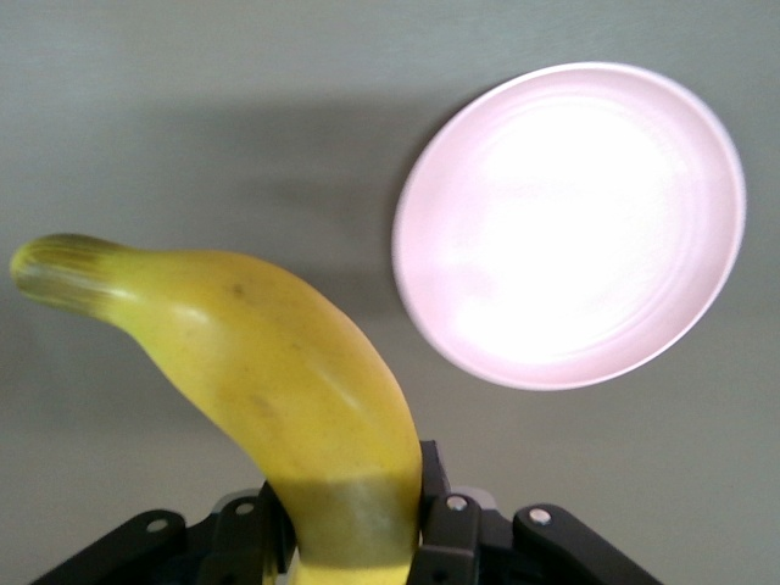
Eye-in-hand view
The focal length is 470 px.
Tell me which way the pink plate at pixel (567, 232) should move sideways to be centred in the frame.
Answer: Left
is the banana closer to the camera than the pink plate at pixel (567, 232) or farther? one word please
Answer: Closer
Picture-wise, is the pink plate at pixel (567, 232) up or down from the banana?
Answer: Up
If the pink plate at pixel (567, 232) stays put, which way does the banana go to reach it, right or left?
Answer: Right
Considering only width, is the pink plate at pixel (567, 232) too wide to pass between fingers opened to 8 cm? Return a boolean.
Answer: True
